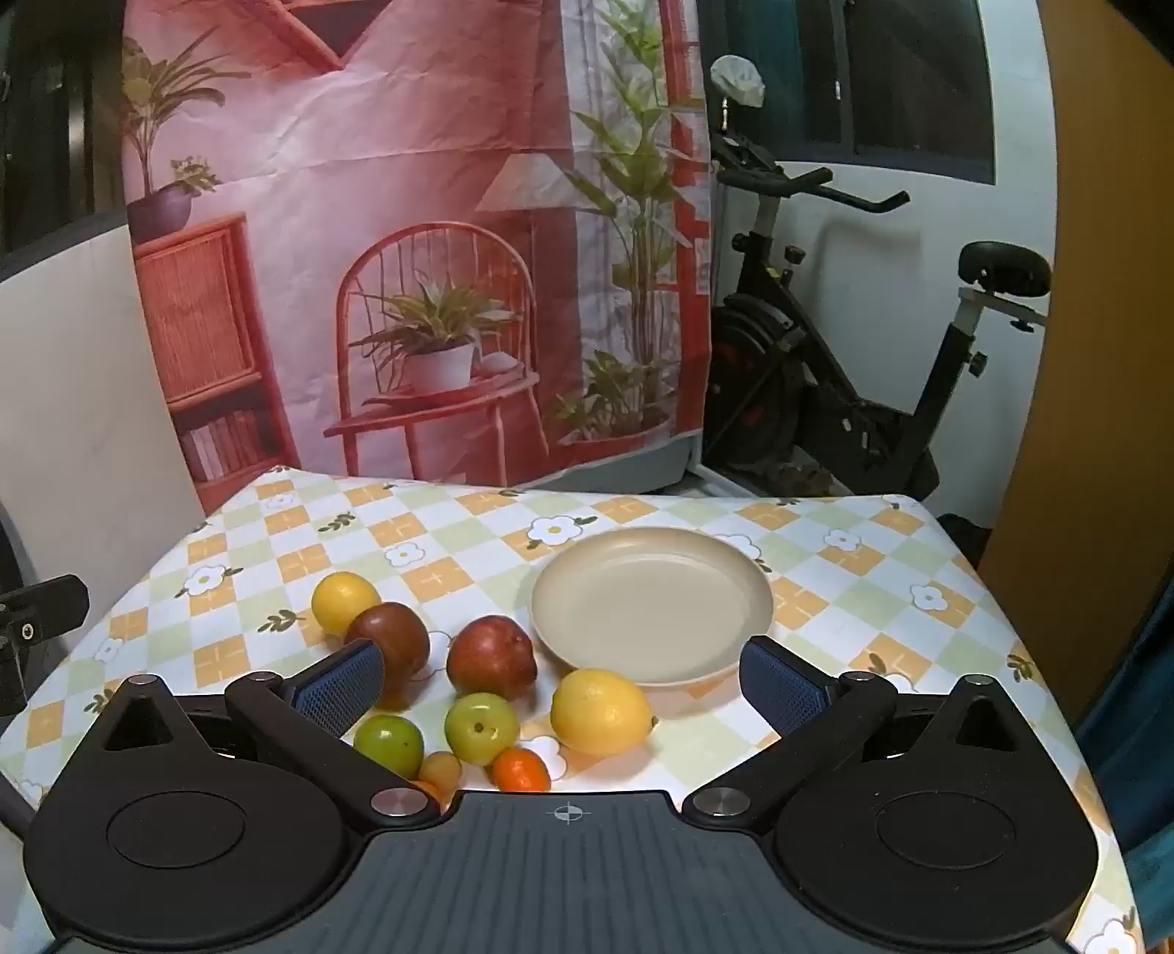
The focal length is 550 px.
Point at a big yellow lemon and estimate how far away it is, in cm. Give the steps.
Position in the image: (599, 710)
Edge pixels: (549, 715), (653, 715)
Size in pixels = 653 - 549 = 104 px
Real size: about 6.3 cm
Distance = focal length * real size / size in pixels = 550 * 6.3 / 104 = 33.3 cm
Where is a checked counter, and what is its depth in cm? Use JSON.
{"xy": [844, 586], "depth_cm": 45.4}
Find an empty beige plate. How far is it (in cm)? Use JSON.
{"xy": [759, 586], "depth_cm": 43.5}
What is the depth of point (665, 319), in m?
1.269
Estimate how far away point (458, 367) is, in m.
1.057
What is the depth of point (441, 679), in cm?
39.8
